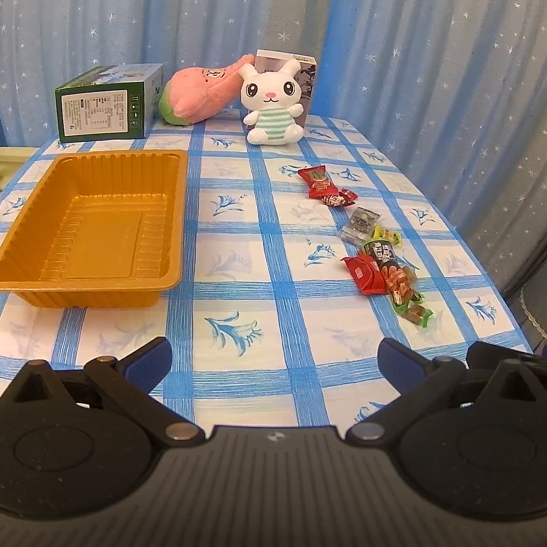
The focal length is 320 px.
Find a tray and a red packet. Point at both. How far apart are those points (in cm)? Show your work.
Tray: at (95, 237), depth ≈ 37.9 cm
Red packet: at (363, 267), depth ≈ 39.0 cm
Offset in the image plane ≈ 35.4 cm
Depth offset = 39.0 - 37.9 = 1.1 cm
Distance = √(offset in the image plane² + depth offset²) = √(35.4² + 1.1²) = 35.4 cm
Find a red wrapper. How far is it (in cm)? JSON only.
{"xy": [317, 179], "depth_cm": 51.6}
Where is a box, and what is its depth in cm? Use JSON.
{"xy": [112, 102], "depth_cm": 52.4}
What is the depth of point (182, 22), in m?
0.694
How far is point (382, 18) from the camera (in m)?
0.658
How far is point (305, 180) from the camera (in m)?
0.538
